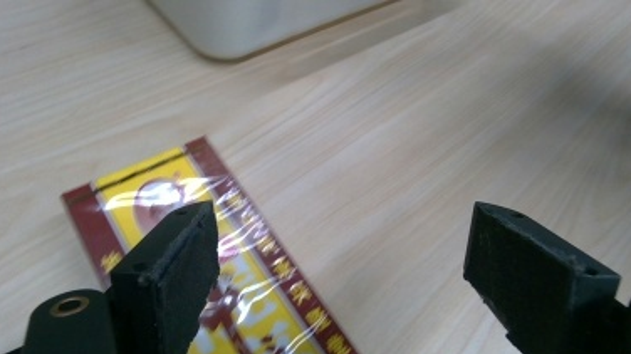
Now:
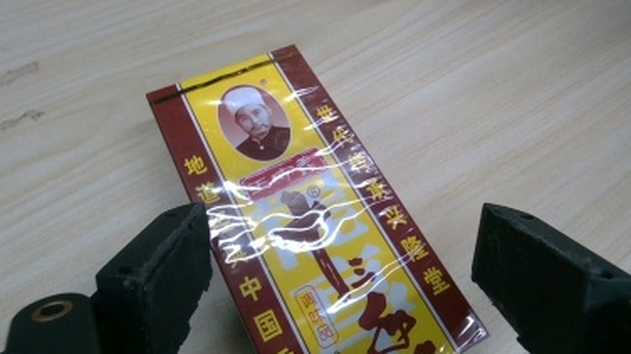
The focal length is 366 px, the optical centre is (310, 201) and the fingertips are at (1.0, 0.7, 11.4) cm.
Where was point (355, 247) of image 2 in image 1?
[266, 325]
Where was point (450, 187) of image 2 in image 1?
[354, 251]
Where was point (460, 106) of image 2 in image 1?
[359, 175]
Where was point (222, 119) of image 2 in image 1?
[137, 215]
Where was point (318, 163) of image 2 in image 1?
[229, 248]
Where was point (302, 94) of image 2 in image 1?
[214, 183]
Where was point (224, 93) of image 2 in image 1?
[139, 187]
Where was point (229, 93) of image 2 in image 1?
[144, 187]
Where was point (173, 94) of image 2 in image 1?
[88, 194]
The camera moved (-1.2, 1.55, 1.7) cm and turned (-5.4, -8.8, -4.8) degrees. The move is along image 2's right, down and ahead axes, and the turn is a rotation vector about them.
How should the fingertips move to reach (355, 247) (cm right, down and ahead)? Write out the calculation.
Match in image 1: (266, 325)
Lens distortion: small
Without the rotation = (266, 325) rotated by (5.4, 8.8, 4.8) degrees = (314, 285)
Parallax in x = 314 − 355 = -41 px
Pixels from centre = 314 − 310 = 4 px
Depth = (focal length × move right − pixels from centre × move ahead) / parallax = (366 × (-1.2) − 4 × 1.7) / (-41) = (-439.2 − 6.8) / (-41) = -446 / (-41) = 10.9 cm
Right of the camera = (x − centre x) × depth / focal length = (355 − 310) × 10.9 / 366 = 1.3 cm
Down from the camera = (y − centre y) × depth / focal length = (247 − 201) × 10.9 / 366 = 1.4 cm
Offset = (right, down, depth) − fingertips = (1.3, 1.4, 10.9) − (1.0, 0.7, 11.4) = (0.3, 0.7, -0.5) cm
Would closing now pinch that exact spot? yes
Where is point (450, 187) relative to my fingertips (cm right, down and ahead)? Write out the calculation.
Match in image 1: (354, 251)
Lens distortion: small
Without the rotation = (354, 251) rotated by (5.4, 8.8, 4.8) degrees = (409, 223)
Parallax in x = 409 − 450 = -41 px
Pixels from centre = 409 − 310 = 99 px
Depth = (focal length × move right − pixels from centre × move ahead) / parallax = (366 × (-1.2) − 99 × 1.7) / (-41) = (-439.2 − 168.3) / (-41) = -607.5 / (-41) = 14.8 cm
Right of the camera = (x − centre x) × depth / focal length = (450 − 310) × 14.8 / 366 = 5.7 cm
Down from the camera = (y − centre y) × depth / focal length = (187 − 201) × 14.8 / 366 = -0.6 cm
Offset = (right, down, depth) − fingertips = (5.7, -0.6, 14.8) − (1.0, 0.7, 11.4) = (4.7, -1.3, 3.4) cm
Would closing now pinch that exact spot? no
